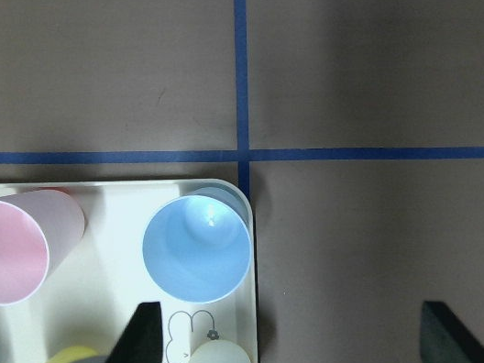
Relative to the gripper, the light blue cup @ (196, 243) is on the left.
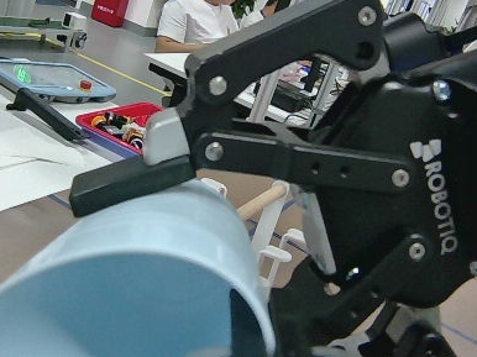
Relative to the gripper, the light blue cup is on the left.
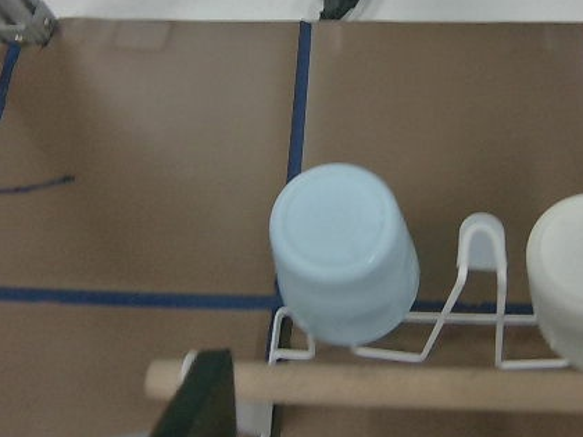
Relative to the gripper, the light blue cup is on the left.
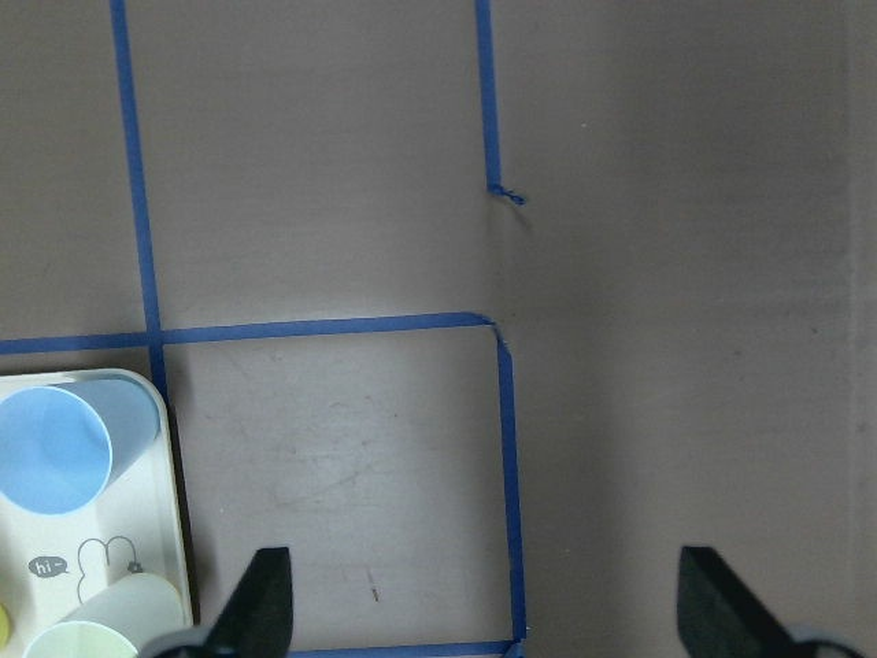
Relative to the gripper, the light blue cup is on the left.
